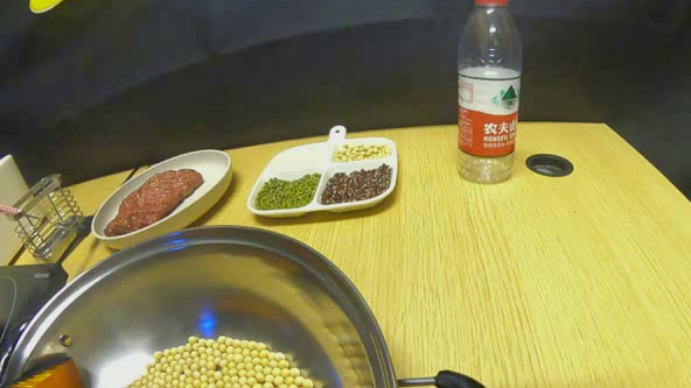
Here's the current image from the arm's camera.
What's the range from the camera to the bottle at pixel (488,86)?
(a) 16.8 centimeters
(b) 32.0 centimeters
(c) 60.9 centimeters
(b) 32.0 centimeters
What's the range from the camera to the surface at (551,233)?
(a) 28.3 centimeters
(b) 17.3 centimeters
(a) 28.3 centimeters
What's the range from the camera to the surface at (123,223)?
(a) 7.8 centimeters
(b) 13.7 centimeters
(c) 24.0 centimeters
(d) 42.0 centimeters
(d) 42.0 centimeters
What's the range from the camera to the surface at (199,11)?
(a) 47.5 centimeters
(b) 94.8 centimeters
(a) 47.5 centimeters
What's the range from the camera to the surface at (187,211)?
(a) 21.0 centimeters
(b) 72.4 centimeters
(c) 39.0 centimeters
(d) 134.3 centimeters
(c) 39.0 centimeters
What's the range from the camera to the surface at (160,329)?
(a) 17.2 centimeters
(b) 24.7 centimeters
(b) 24.7 centimeters
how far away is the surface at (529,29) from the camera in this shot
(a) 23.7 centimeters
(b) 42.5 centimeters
(b) 42.5 centimeters
